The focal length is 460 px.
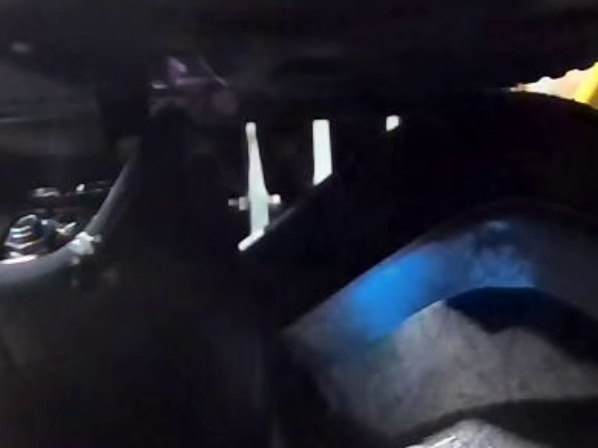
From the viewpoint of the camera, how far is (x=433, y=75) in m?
0.062

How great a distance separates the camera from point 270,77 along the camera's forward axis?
0.202ft

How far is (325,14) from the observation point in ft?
0.171

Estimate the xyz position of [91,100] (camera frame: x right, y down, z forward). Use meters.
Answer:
(-0.028, -0.017, 0.061)

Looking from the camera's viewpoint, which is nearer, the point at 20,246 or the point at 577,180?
the point at 20,246

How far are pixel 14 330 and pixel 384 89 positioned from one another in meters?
0.054

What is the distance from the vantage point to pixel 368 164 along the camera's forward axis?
9.4 cm

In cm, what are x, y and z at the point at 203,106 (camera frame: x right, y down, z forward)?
(-1.7, -2.1, 7.9)

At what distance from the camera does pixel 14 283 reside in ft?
0.157

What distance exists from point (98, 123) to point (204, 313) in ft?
0.100

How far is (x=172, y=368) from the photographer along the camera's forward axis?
2.45 inches

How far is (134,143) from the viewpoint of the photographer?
64 millimetres

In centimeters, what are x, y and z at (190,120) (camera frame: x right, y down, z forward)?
(-1.7, -1.6, 7.0)

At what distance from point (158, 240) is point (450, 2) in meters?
0.046

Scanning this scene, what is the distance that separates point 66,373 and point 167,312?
0.013 m

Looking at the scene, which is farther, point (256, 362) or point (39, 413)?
point (256, 362)

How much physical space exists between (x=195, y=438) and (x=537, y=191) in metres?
0.066

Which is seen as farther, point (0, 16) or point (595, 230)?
point (595, 230)

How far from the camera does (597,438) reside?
0.077m

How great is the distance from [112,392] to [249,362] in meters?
0.023

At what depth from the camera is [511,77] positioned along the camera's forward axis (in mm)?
64
